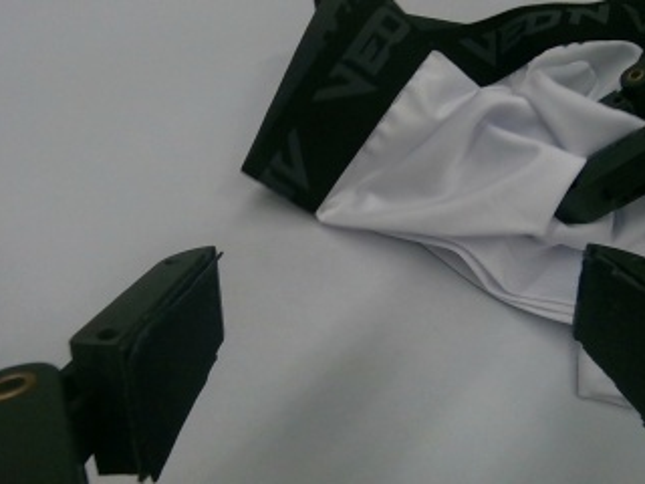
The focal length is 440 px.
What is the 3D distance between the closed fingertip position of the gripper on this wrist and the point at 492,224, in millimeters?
65

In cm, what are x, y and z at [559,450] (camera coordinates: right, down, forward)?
(7.9, 6.9, 13.9)

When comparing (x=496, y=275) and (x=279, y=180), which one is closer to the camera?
(x=496, y=275)

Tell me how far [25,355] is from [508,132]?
0.196 metres

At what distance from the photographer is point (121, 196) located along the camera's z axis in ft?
0.681

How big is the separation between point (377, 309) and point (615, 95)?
0.391 feet

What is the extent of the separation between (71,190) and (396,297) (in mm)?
157

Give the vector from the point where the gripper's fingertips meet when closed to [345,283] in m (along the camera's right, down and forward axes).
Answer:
(-0.008, 0.009, 0.066)

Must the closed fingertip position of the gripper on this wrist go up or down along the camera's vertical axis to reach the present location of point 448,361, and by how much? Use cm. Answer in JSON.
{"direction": "down", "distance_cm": 3.7}

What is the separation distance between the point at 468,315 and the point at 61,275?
6.49 inches

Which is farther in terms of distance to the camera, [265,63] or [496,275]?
[265,63]

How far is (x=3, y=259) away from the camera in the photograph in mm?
189

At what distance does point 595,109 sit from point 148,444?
0.527 ft

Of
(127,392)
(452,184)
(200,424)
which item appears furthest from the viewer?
(452,184)

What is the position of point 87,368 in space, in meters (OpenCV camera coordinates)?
(-0.035, 0.019, 0.068)

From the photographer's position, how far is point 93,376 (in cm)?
6.8

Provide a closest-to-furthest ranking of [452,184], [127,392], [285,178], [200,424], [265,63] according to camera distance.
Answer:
[127,392], [200,424], [452,184], [285,178], [265,63]

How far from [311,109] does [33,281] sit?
0.434 feet

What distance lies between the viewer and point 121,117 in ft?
0.786

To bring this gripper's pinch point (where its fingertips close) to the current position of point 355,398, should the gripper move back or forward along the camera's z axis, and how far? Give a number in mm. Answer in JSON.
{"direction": "forward", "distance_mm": 39}

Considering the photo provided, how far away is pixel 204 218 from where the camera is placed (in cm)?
19.9

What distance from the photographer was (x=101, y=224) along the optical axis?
0.652 feet

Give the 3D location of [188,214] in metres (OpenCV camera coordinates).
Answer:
(-0.060, -0.012, 0.200)

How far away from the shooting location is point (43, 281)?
0.183 meters

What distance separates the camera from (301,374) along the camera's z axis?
6.20 inches

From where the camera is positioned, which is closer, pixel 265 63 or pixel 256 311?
pixel 256 311

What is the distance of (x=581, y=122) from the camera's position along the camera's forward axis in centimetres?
14.6
